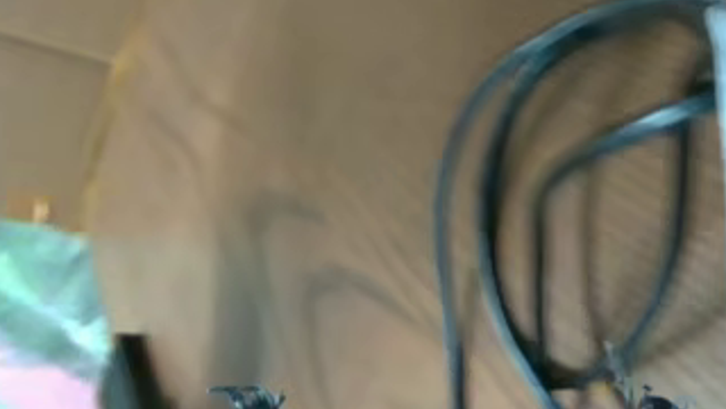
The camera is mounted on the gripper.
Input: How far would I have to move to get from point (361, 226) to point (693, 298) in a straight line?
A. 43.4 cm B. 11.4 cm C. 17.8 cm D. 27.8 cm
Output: C
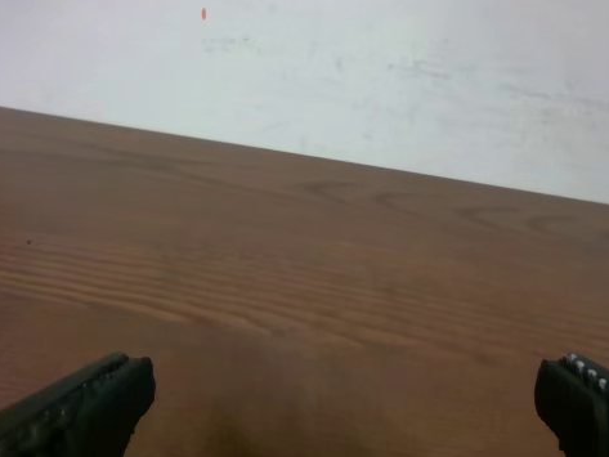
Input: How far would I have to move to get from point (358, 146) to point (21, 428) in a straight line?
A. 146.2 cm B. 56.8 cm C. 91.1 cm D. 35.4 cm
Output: B
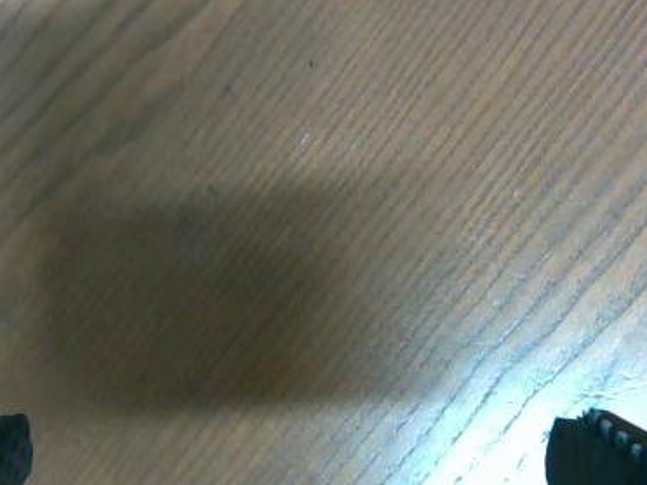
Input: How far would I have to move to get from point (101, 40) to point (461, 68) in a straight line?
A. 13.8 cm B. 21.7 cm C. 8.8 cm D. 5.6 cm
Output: A
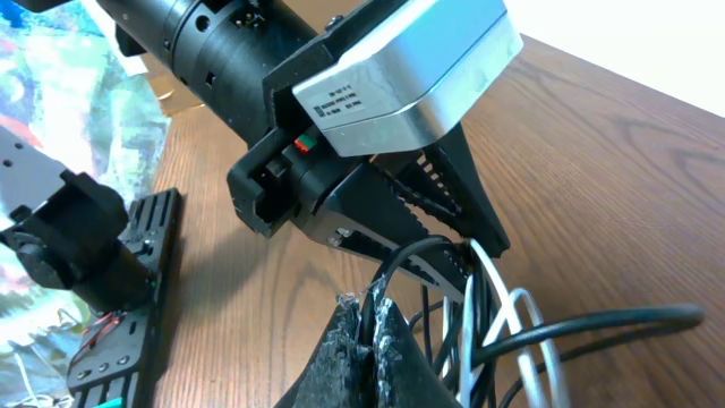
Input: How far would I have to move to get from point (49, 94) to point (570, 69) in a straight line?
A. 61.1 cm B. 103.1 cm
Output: B
